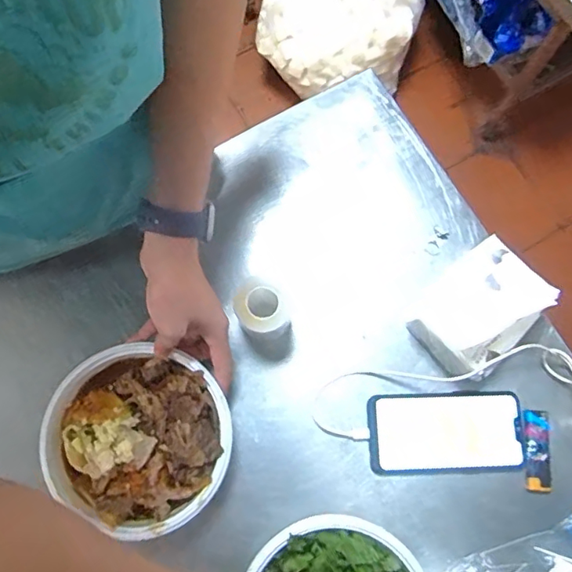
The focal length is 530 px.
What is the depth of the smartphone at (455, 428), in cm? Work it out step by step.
Edge pixels: (369, 436), (521, 431)
Real span across the view ≈ 15.7 cm
Span in the image = √((521 - 369)² + (436 - 431)²) = 152 px
Distance from the camera = focal length × real span / span in the image = 530 × 15.7 / 152 = 54.7 cm
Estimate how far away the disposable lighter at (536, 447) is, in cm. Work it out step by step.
Edge pixels: (535, 410), (539, 493)
Real span across the view ≈ 8.5 cm
Span in the image = √((539 - 535)² + (493 - 410)²) = 83 px
Distance from the camera = focal length × real span / span in the image = 530 × 8.5 / 83 = 54.3 cm
